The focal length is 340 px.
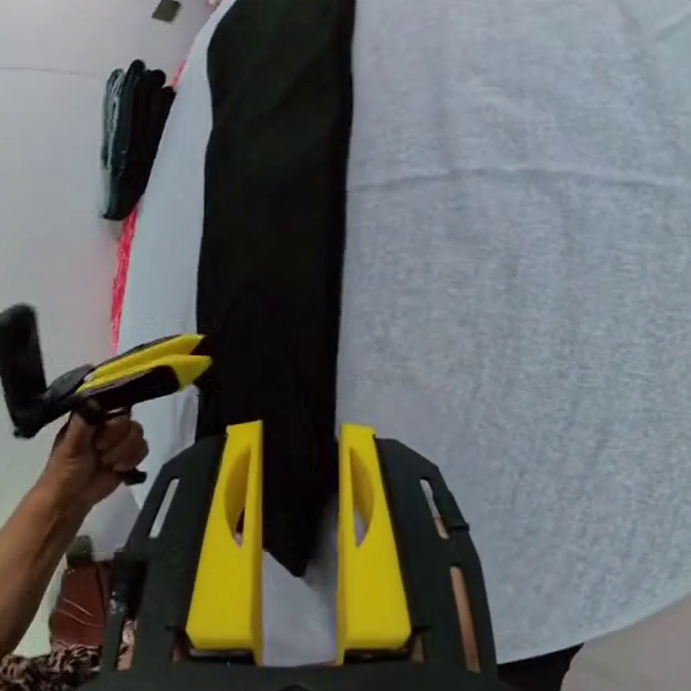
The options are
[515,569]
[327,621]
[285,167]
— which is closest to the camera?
[515,569]

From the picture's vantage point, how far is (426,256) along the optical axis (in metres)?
0.206

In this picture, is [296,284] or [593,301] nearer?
[593,301]

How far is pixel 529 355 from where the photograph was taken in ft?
0.516

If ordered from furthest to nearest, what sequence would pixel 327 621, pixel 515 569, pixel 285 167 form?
1. pixel 285 167
2. pixel 327 621
3. pixel 515 569

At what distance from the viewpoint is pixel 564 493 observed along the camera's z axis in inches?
5.20

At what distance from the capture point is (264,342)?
11.31 inches

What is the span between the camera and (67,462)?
0.227m

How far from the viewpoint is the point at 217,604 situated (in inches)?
1.99

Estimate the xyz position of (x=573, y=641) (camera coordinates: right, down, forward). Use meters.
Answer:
(0.121, 0.130, 0.105)

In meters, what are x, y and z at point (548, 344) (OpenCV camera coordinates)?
(0.096, -0.005, 0.152)

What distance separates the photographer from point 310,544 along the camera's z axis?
0.225 metres

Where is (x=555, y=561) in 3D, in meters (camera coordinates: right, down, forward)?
(0.105, 0.093, 0.125)

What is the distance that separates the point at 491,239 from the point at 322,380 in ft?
0.458

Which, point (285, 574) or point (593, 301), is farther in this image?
point (285, 574)

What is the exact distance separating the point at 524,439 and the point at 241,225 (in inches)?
12.22

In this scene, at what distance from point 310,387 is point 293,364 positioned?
1.06 inches

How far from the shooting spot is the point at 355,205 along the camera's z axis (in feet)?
0.825

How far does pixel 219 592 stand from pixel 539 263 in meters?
0.186

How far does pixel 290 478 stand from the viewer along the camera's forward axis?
0.241m

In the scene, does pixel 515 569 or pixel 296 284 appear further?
pixel 296 284

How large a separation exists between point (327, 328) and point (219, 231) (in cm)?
21.3

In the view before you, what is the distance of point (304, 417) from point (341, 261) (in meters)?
0.117
